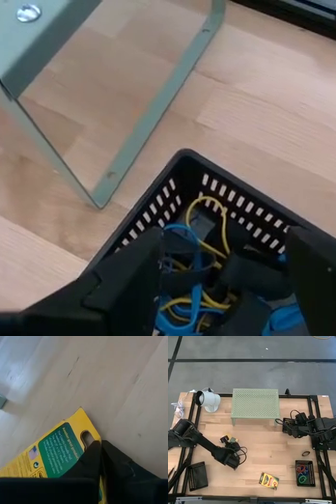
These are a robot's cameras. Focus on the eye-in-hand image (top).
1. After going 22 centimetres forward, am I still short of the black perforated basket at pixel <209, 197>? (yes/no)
no
